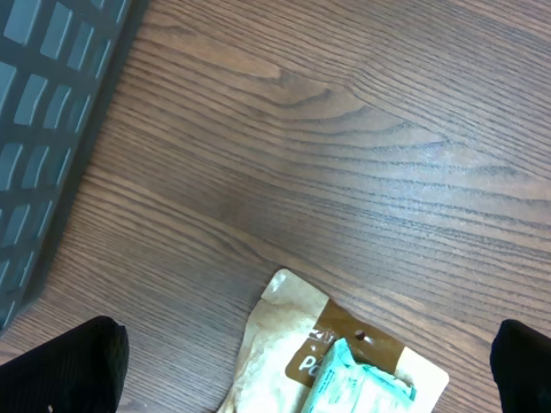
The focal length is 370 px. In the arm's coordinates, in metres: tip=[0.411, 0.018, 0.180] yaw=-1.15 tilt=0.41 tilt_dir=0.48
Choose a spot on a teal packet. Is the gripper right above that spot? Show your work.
Teal packet: pixel (356, 389)
Spot straight below the gripper: (306, 242)
Offset right in the image: about 0.034 m
Offset up in the image: about -0.094 m
Image right, in the arm's axes = (cos(yaw), sin(yaw)) = (cos(-1.15), sin(-1.15)) = (0.408, -0.913)
Image up, in the arm's axes = (-sin(yaw), cos(yaw)) = (0.913, 0.408)
Move = offset right * image right + offset up * image up = 0.034 * (0.408, -0.913) + (-0.094) * (0.913, 0.408) = (-0.072, -0.069) m
New position = tip + move = (0.411, 0.018) + (-0.072, -0.069) = (0.339, -0.051) m
Distance to move = sqrt((-0.072)^2 + (-0.069)^2) = 0.100 m
Lined up (within 0.02 m)? 0.100 >= 0.02, so no
